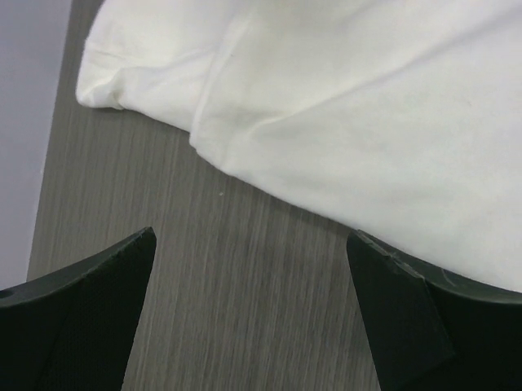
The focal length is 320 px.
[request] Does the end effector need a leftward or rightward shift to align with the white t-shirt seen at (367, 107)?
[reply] Pretty sure it's right.
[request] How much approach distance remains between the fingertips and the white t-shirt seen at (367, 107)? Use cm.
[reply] Around 7.1 cm to go.
